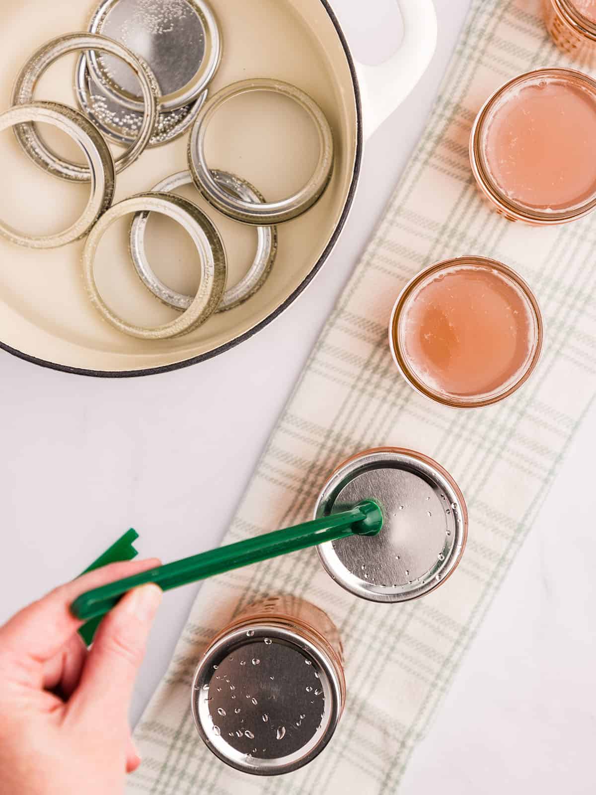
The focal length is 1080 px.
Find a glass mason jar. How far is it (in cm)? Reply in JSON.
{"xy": [271, 687], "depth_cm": 51.9}
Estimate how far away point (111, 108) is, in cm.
52.8
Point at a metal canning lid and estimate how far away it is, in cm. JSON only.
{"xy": [404, 530], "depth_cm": 51.8}
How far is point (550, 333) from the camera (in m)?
0.534
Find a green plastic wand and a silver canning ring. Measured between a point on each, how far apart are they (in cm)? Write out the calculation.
Green plastic wand: at (235, 557), depth ≈ 45.4 cm
Silver canning ring: at (232, 292), depth ≈ 53.1 cm
Offset across the image ≈ 11.9 cm
Depth offset = 53.1 - 45.4 = 7.7 cm
Total distance = √(offset across the image² + depth offset²) = √(11.9² + 7.7²) = 14.2 cm
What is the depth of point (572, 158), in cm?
51.3
